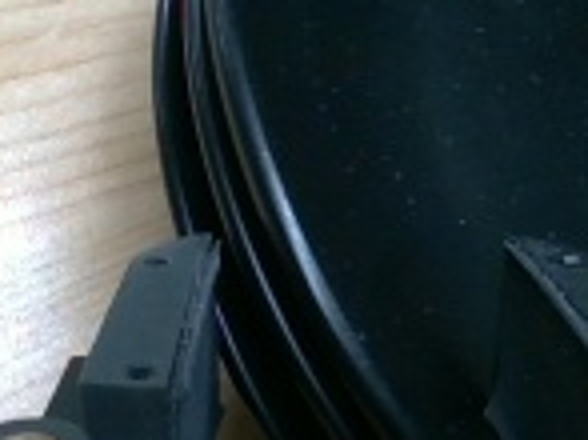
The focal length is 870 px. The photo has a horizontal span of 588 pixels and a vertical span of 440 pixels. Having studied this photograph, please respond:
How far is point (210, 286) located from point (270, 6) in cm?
5.6

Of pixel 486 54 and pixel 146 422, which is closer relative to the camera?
pixel 146 422

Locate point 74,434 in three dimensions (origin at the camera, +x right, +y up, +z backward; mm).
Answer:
(-18, -17, -68)

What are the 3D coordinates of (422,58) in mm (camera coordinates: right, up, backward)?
(22, 28, -153)

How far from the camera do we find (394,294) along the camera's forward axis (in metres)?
0.11

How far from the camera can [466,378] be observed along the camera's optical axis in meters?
0.11

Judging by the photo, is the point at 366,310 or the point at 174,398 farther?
the point at 366,310

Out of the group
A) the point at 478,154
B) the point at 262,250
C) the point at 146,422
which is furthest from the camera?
the point at 478,154

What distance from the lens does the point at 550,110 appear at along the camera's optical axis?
16.6 centimetres

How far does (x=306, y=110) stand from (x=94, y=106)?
0.05 meters

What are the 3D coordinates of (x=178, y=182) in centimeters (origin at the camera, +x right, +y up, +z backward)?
(-1.4, 0.5, -10.6)

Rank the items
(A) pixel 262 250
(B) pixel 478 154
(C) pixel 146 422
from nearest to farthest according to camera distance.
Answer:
(C) pixel 146 422
(A) pixel 262 250
(B) pixel 478 154

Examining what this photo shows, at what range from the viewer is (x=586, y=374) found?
0.254ft

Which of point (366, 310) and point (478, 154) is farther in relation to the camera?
point (478, 154)

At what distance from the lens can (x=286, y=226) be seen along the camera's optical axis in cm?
9.3

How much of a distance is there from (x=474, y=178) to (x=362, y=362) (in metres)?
0.06

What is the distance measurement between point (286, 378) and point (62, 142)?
69 mm

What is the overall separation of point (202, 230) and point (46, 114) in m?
0.06

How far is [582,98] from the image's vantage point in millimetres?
171

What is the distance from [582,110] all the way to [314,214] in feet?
0.27

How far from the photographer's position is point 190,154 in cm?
10.7

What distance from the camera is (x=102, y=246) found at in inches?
5.47

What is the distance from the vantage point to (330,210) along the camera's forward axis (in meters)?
0.11
